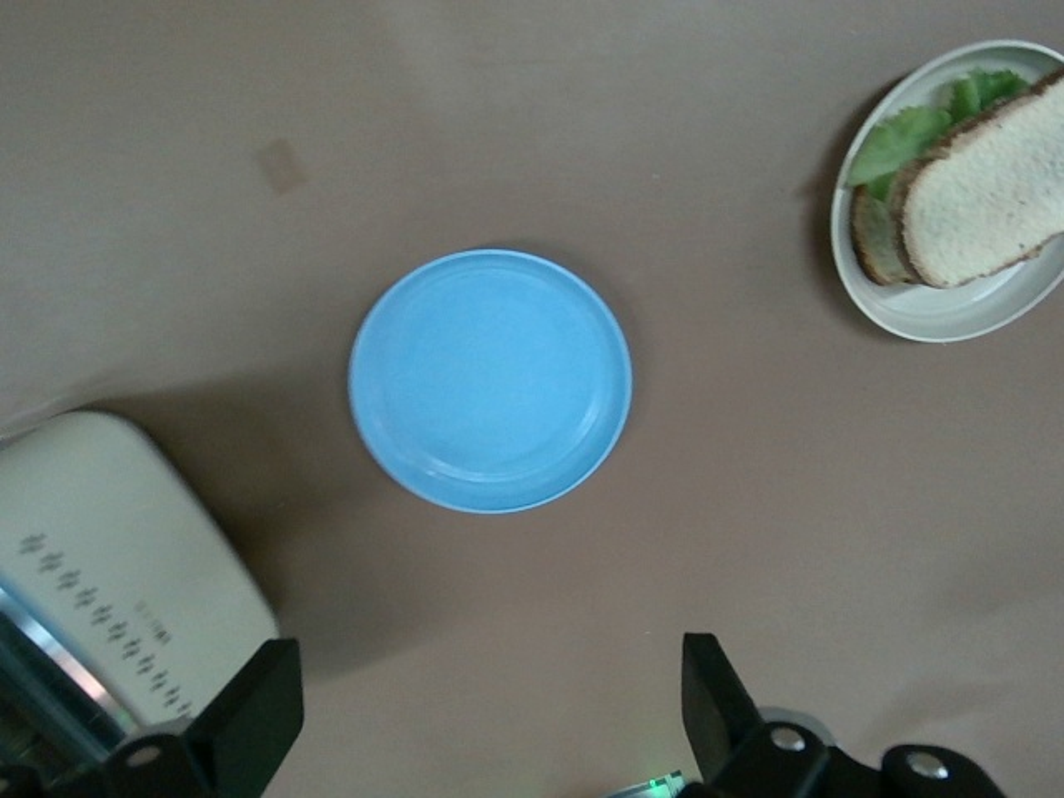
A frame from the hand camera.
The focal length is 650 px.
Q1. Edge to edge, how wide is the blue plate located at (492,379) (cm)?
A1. 20.2 cm.

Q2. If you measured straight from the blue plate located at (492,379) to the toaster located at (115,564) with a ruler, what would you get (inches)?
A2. 10.4 in.

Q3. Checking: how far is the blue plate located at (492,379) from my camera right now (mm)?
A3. 474 mm.

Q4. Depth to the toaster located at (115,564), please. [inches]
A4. 14.9 in.

